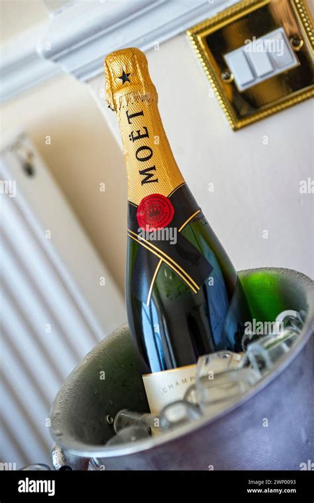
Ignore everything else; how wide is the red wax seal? approximately 28 mm
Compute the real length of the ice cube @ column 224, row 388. approximately 38 mm
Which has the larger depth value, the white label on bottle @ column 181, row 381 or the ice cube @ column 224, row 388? the white label on bottle
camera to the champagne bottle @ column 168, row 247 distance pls approximately 630 mm
